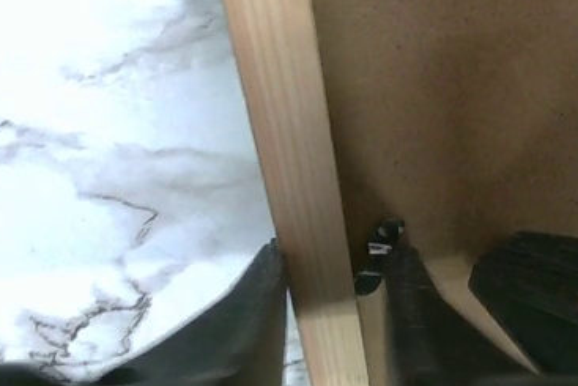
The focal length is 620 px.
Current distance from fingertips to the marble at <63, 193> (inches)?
Approximately 2.6 in.
